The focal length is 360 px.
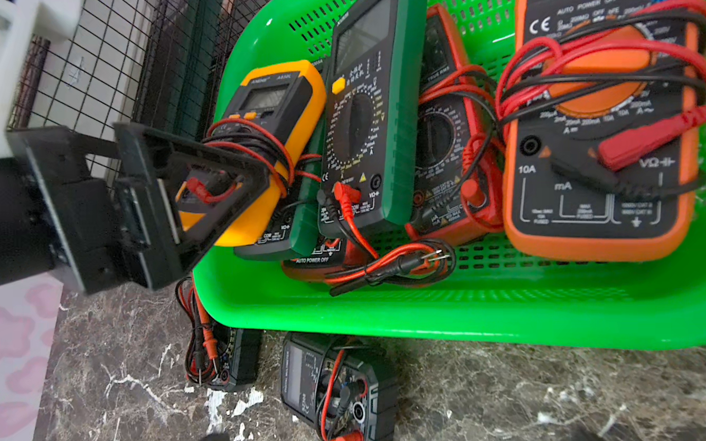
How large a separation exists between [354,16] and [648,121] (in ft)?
0.70

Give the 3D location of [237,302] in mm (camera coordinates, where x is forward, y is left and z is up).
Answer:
(278, 85, -59)

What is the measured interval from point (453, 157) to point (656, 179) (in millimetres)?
123

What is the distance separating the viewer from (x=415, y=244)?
0.710 feet

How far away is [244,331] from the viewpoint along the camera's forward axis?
0.37m

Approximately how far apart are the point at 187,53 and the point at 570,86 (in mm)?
357

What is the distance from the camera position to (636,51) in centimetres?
14.2

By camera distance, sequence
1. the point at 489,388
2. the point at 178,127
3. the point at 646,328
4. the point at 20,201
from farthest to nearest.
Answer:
1. the point at 178,127
2. the point at 489,388
3. the point at 20,201
4. the point at 646,328

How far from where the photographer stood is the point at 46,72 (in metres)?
0.27

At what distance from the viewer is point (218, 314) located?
27.7 centimetres

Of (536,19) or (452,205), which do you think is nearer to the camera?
(536,19)

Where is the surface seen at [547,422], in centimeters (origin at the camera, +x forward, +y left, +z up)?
(20.9, -12.8, -12.3)

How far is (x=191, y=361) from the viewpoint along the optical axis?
1.195 feet

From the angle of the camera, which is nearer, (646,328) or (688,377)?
(646,328)

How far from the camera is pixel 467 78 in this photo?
0.25m

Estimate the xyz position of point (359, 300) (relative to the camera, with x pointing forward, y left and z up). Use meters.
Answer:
(0.220, -0.006, -0.047)

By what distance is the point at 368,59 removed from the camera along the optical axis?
10.02 inches

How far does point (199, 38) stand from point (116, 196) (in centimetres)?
28.3

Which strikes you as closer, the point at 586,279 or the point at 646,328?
the point at 646,328

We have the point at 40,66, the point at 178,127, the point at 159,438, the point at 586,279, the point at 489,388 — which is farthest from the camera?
the point at 159,438

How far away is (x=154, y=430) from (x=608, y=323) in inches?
20.19

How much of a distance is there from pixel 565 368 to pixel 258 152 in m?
0.24

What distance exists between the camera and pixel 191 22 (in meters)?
0.40
